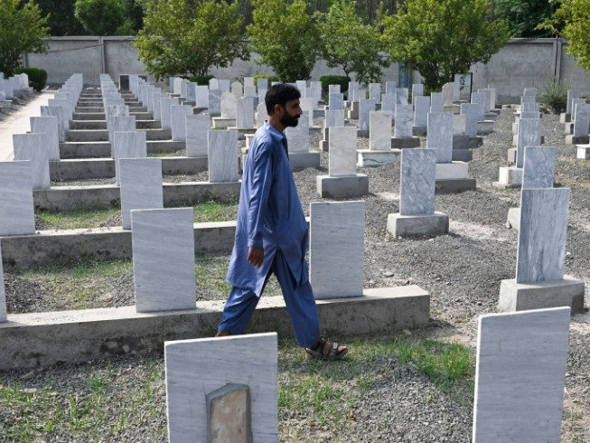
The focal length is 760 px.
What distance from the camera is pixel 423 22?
79.0ft

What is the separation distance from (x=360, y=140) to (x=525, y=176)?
7.25 metres

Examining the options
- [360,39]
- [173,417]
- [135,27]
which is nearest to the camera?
[173,417]

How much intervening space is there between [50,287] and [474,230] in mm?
4559

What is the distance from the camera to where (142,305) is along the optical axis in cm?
508

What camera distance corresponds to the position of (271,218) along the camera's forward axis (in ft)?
14.6

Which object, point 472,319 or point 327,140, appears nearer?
point 472,319

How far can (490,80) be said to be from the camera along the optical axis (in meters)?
31.5

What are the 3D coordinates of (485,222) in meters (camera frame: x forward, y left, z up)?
(8.87, -2.23, -0.02)

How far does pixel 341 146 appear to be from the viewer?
1020 cm

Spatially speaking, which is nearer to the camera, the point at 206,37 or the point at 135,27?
the point at 206,37

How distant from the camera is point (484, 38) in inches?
966

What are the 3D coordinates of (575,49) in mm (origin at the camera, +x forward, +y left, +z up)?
(18315, -6784, 4156)

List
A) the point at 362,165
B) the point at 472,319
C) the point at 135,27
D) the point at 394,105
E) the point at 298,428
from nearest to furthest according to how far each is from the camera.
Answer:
1. the point at 298,428
2. the point at 472,319
3. the point at 362,165
4. the point at 394,105
5. the point at 135,27

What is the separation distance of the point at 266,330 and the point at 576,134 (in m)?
12.2

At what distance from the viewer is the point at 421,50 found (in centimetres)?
2424

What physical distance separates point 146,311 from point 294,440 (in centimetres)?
170

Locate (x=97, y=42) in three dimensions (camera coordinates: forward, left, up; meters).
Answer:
(37.39, 9.67, 8.76)

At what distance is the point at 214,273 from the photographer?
21.9 ft

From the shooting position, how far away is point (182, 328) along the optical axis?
5.07 m

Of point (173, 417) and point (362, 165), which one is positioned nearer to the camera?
point (173, 417)

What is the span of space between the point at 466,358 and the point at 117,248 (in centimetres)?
388

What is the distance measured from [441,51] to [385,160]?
1271 cm
